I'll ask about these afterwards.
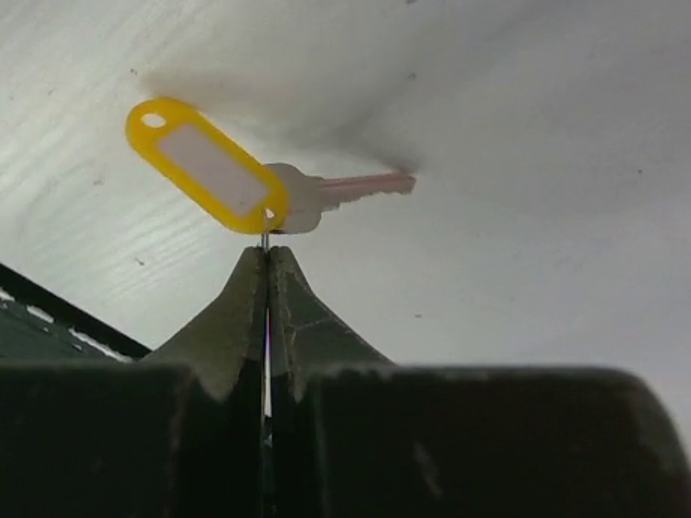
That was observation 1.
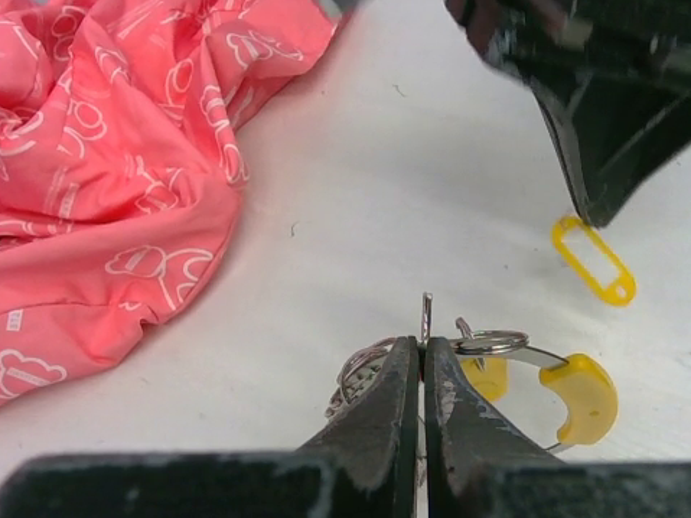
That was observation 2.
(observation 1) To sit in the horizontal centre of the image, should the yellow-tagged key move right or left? right
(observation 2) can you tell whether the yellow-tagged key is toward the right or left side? right
